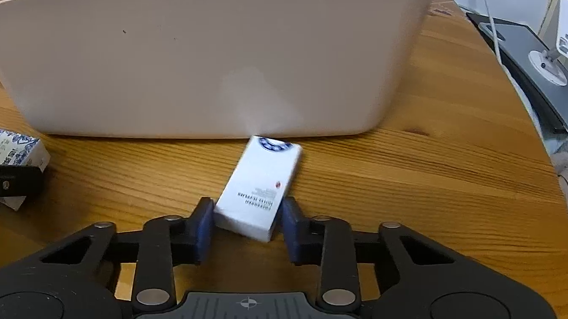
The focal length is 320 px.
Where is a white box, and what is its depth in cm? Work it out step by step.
Location: (246, 208)
Edge pixels: (231, 176), (283, 194)
Span in the image = √((283 - 231)² + (194 - 176)²) = 55 px
Actual span ≈ 2.7 cm
Depth = focal length · actual span / span in the image = 320 · 2.7 / 55 = 15.7 cm
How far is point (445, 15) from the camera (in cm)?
38.1
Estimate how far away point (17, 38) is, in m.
0.129
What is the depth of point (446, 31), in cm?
34.2
